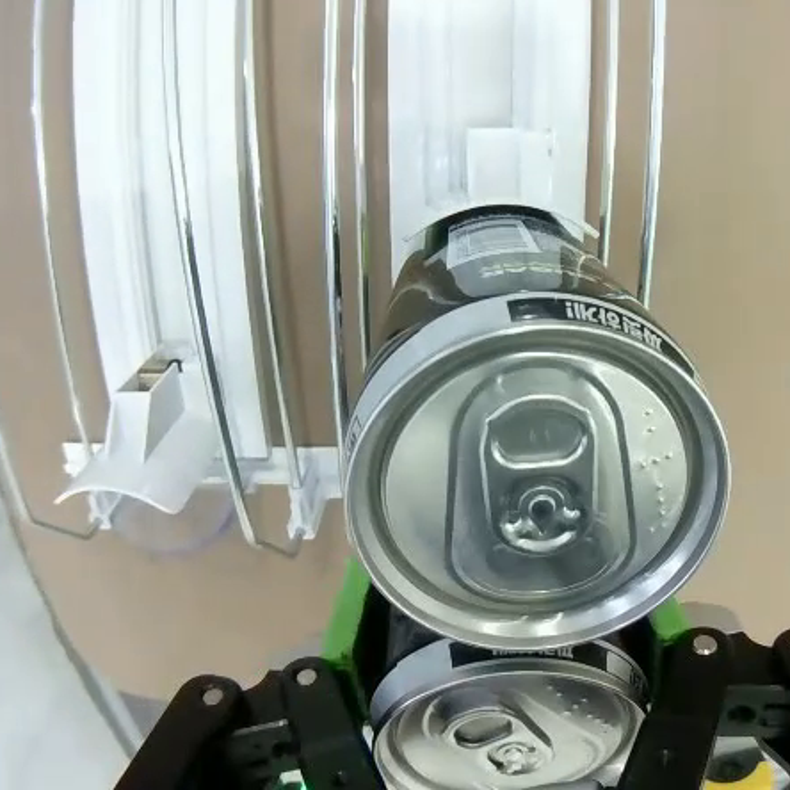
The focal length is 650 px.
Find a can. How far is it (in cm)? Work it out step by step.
Pixel: (536, 452)
Edge pixels: (372, 574), (650, 319)
Apparent span = √((650 - 372)² + (574 - 319)²) = 377 px
Actual span ≈ 5.4 cm
Distance = focal length × actual span / apparent span = 650 × 5.4 / 377 = 9.3 cm
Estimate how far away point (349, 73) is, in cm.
19.2
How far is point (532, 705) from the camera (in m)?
0.097
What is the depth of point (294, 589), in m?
0.283
